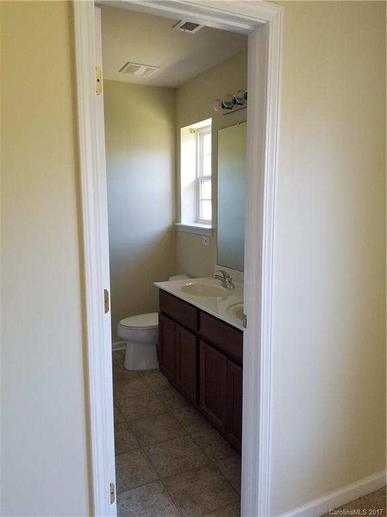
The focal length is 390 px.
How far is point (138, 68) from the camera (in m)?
3.157
